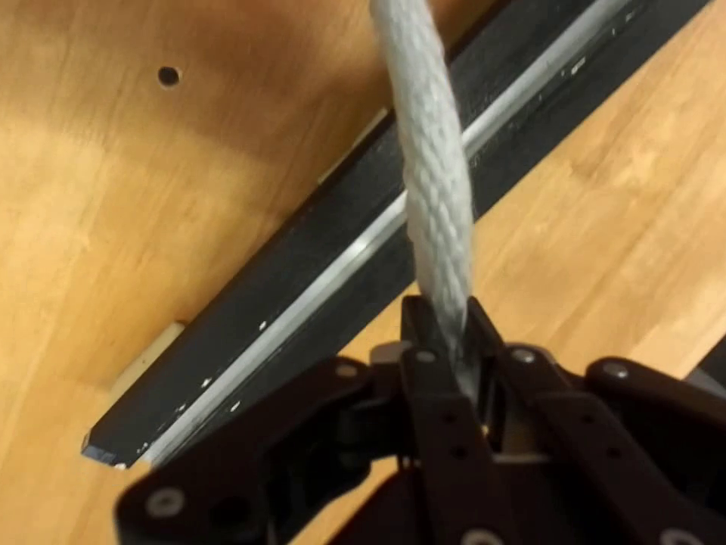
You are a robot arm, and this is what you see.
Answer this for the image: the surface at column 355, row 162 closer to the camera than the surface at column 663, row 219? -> yes
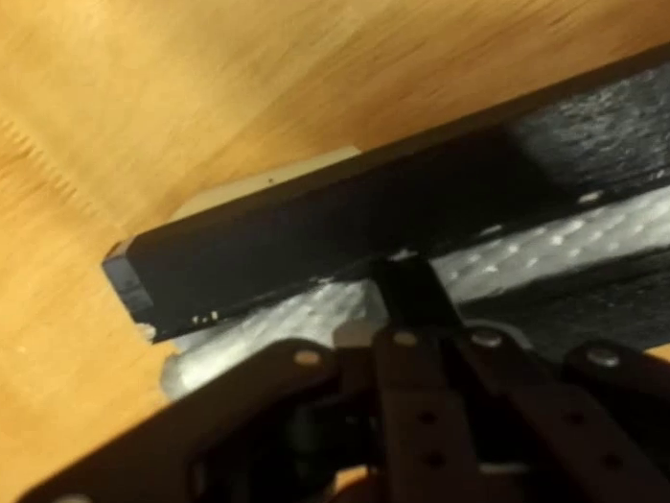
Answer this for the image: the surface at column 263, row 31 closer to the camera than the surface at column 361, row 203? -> no
